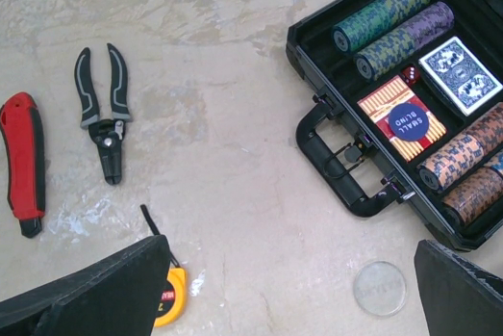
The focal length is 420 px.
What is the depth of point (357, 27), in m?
0.496
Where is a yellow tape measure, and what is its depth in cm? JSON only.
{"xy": [175, 297], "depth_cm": 41.5}
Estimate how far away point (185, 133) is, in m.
0.487
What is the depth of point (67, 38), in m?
0.508
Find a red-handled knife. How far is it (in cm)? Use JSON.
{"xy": [19, 117], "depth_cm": 45.1}
